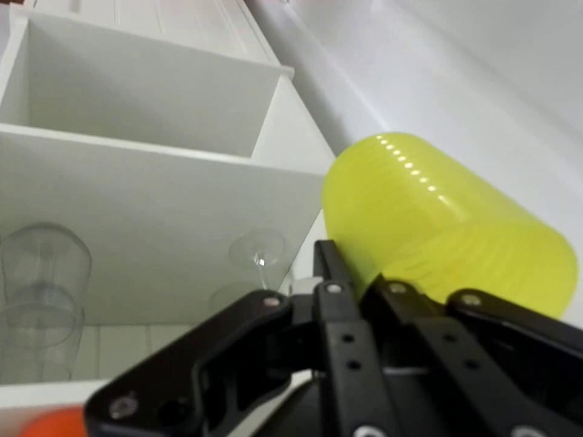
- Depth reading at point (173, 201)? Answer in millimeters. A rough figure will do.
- Somewhere near 478mm.
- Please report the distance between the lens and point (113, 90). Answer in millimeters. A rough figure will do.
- Roughly 633mm from the viewpoint.
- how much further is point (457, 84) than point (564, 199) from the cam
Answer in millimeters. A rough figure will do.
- Approximately 135mm.
